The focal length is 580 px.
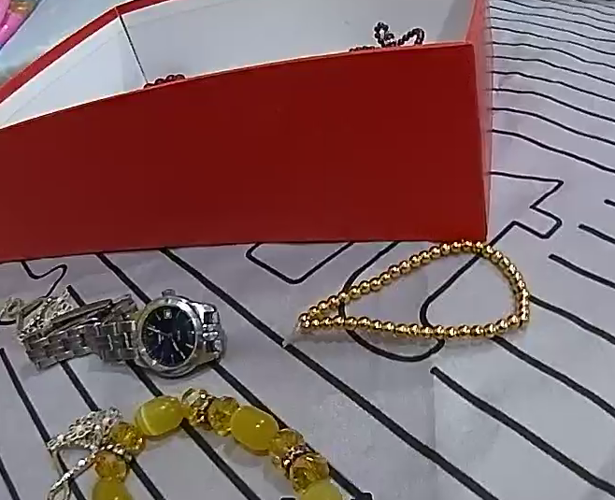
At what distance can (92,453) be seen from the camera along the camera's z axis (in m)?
0.153

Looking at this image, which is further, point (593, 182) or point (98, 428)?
point (593, 182)

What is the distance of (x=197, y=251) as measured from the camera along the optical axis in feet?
0.691

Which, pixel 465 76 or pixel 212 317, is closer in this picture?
pixel 465 76

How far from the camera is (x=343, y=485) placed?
128 mm

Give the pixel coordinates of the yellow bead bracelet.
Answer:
(221, 485)

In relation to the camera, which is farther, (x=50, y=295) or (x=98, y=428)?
(x=50, y=295)

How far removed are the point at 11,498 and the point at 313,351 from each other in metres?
0.103

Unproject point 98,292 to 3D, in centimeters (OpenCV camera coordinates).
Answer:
(-7.9, 1.4, 21.0)

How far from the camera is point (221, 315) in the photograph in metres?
0.183

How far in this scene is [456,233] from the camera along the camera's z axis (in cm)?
17.9

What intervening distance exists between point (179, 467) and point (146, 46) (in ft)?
0.989

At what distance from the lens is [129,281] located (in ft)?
0.687

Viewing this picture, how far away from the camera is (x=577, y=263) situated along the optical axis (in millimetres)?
163

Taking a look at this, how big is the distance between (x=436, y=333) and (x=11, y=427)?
0.140 m

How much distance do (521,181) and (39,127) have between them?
0.171 m

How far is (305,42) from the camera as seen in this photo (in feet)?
1.091

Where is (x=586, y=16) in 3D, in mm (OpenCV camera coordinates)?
(175, -161, 325)
